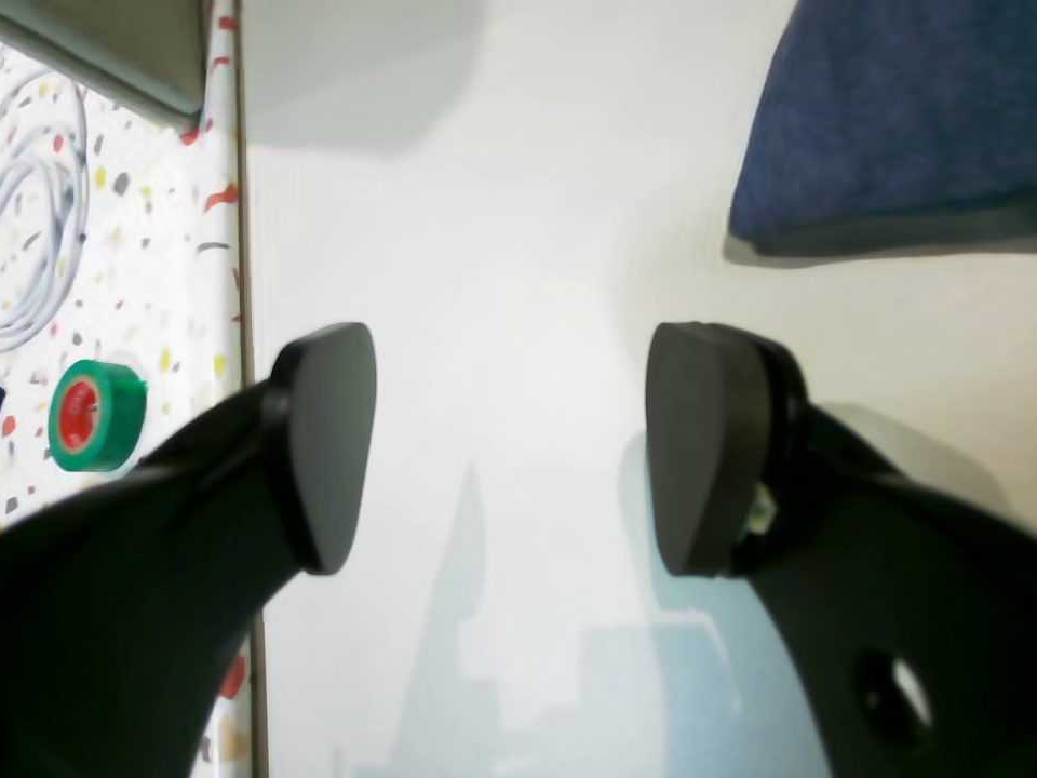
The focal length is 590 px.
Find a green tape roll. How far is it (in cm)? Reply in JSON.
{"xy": [103, 392], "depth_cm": 27.5}
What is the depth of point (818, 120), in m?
0.140
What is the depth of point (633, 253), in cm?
17.6
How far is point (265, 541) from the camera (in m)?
0.078
